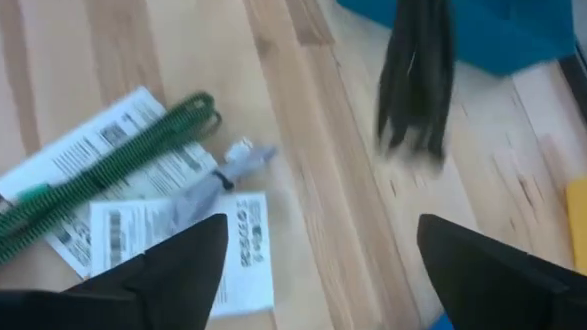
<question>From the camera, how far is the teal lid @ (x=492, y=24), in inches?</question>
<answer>12.4 in</answer>
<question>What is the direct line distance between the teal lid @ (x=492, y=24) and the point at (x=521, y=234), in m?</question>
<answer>0.214 m</answer>
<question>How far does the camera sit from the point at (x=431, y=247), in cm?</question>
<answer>9.8 cm</answer>
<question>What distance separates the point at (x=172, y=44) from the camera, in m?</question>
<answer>0.279 m</answer>
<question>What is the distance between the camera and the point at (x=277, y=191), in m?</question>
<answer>0.271 m</answer>
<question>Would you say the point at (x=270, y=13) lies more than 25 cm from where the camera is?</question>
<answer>yep</answer>
